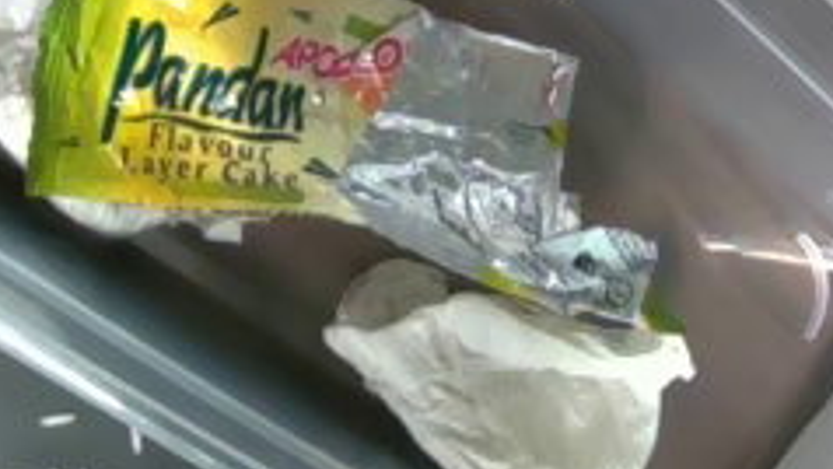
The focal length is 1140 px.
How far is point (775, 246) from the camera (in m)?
0.324
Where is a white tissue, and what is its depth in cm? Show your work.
Pixel: (523, 390)
Edge pixels: (328, 337), (649, 457)
Size in the image = √((649 − 328)² + (457 − 337)²) = 343 px
Real size ≈ 8.1 cm
Depth = focal length × real size / size in the image = 1140 × 8.1 / 343 = 26.9 cm
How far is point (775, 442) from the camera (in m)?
0.330
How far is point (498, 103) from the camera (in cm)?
26.0
